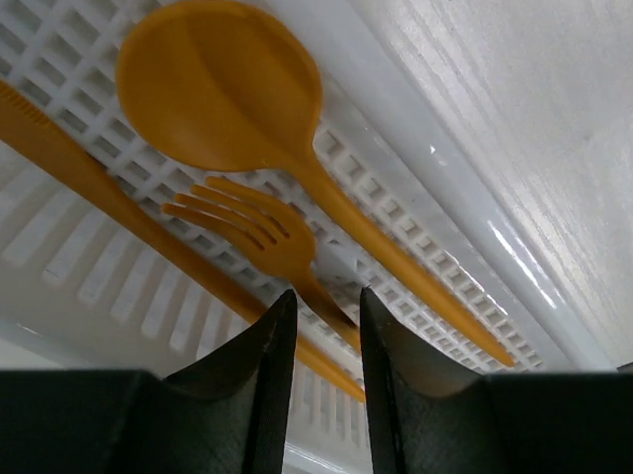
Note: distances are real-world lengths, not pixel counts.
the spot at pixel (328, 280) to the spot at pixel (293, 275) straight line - 14 mm.
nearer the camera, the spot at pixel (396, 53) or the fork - The spot at pixel (396, 53).
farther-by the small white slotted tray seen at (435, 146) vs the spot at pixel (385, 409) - 44 mm.
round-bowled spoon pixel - (214, 86)
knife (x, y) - (79, 162)
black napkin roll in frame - No.
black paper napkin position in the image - No black paper napkin in view.
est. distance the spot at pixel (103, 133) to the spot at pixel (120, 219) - 24 mm.
